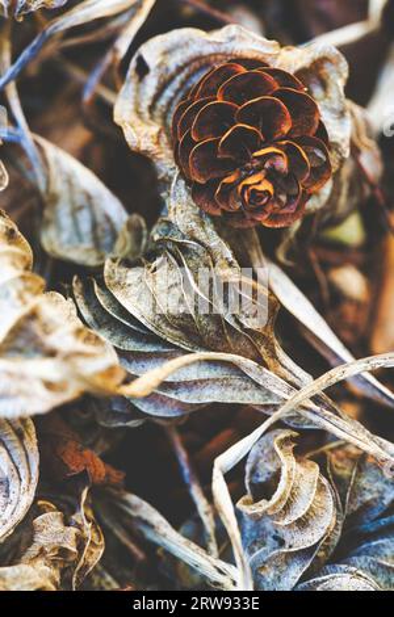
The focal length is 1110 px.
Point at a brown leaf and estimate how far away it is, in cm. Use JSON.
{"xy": [71, 454], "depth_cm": 34.4}
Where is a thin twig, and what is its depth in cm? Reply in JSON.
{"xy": [195, 490], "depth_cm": 36.2}
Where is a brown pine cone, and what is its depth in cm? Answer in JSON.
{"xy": [251, 145], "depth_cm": 33.5}
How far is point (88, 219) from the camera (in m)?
0.388
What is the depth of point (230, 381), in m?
0.337
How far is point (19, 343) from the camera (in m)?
0.301
